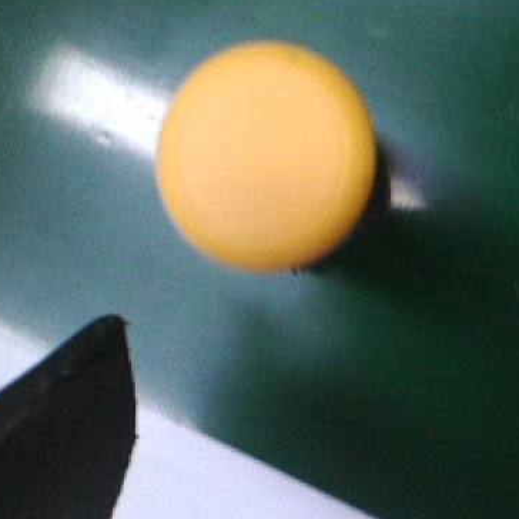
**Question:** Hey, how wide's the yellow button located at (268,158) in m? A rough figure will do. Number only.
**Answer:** 0.04

